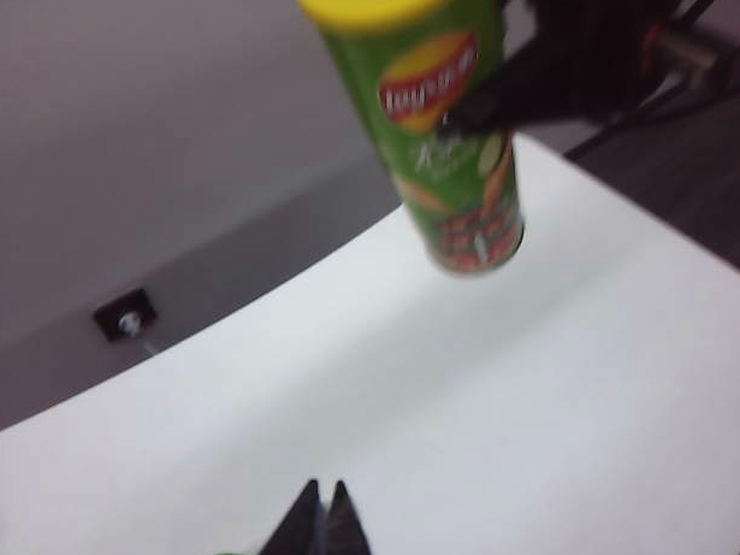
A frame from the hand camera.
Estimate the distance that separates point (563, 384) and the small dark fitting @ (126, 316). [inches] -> 28.2
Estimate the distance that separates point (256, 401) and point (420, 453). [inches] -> 6.0
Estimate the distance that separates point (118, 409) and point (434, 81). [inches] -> 16.4
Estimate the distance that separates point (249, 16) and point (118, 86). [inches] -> 7.5
